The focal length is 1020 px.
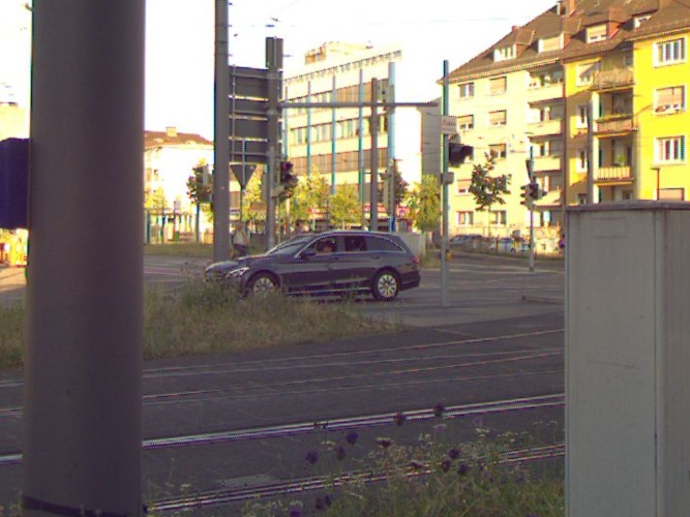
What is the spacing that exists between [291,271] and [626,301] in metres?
17.7

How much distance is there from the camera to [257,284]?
693 inches

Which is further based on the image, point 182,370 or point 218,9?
point 218,9

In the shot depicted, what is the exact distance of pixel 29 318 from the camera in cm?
1348

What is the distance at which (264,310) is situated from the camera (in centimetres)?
1548

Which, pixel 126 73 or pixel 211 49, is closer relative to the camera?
pixel 126 73

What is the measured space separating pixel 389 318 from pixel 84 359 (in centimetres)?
576

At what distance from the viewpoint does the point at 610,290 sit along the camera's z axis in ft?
9.35

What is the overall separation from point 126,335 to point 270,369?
2445mm

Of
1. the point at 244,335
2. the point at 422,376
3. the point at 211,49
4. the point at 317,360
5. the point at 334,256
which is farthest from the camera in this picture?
the point at 211,49

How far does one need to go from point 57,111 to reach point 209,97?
2563 centimetres

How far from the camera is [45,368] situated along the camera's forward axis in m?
10.0

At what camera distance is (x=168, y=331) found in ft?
41.8

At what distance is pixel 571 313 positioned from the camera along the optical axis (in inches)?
117

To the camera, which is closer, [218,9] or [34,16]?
[34,16]

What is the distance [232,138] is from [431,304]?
13466mm

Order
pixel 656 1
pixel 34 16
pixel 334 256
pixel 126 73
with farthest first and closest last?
pixel 656 1, pixel 334 256, pixel 126 73, pixel 34 16

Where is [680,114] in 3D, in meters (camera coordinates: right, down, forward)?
(22.26, -9.32, 69.03)

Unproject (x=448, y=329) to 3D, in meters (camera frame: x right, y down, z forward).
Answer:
(1.37, 0.92, 13.97)

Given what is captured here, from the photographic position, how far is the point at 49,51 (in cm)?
214

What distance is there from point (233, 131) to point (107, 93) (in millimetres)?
27819

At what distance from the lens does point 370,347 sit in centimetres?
1194

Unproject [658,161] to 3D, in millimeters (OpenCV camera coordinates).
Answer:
(21250, -6390, 70632)
